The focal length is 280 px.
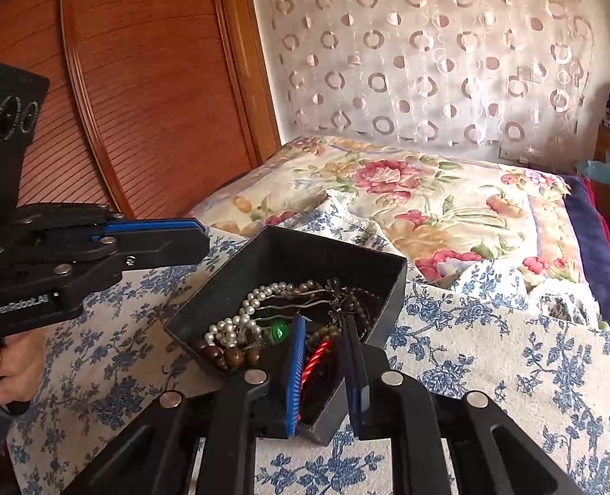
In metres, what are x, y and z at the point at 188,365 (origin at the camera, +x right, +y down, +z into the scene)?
(-0.102, 0.101, 0.210)

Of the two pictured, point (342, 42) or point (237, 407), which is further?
point (342, 42)

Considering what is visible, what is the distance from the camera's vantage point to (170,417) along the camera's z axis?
0.059 meters

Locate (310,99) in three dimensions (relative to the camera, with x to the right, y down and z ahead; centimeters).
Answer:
(3.0, -115.8, 195.2)

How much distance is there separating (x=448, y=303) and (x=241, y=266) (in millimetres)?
177

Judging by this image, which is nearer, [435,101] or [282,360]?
[282,360]

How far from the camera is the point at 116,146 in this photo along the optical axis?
725 millimetres

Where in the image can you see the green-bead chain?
(278, 329)

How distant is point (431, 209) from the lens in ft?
2.643

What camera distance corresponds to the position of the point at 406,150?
1.174 metres

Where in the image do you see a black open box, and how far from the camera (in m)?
(280, 245), 0.243 m

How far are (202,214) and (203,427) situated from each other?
2.890 ft

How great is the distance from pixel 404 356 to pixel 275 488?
0.131 m

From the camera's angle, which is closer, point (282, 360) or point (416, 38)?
point (282, 360)

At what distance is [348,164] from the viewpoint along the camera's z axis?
1155 mm

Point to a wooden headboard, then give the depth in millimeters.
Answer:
(145, 88), 747 millimeters

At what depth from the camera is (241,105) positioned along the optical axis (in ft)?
3.844

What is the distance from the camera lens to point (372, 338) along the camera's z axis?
0.148 metres

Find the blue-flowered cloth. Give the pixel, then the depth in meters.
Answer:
[505, 358], 0.154 meters

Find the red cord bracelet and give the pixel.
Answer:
(314,360)

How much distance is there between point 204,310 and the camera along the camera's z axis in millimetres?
203

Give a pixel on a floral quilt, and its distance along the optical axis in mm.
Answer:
(415, 187), 922 mm

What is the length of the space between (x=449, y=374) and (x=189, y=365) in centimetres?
20.9
